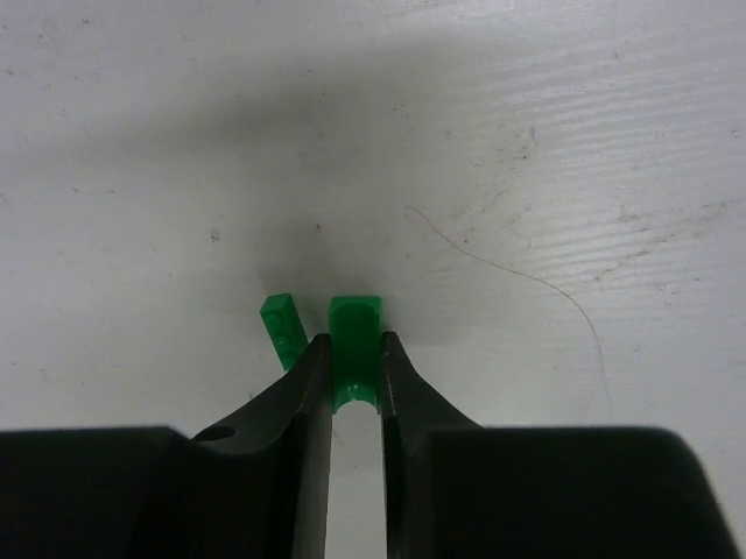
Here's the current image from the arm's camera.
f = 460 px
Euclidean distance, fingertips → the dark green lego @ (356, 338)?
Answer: 0.4 inches
